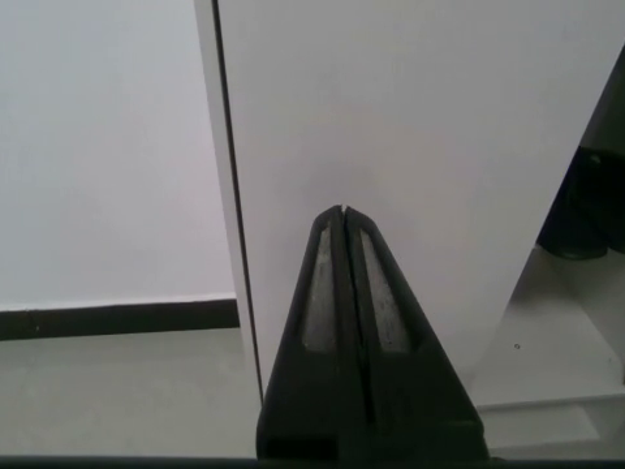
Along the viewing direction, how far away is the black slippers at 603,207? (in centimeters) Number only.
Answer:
43.3
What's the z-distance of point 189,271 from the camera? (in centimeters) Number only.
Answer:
64.7
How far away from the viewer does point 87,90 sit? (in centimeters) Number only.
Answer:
47.2
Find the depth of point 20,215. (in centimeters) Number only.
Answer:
56.4
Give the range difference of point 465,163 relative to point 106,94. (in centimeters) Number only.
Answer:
-20.6
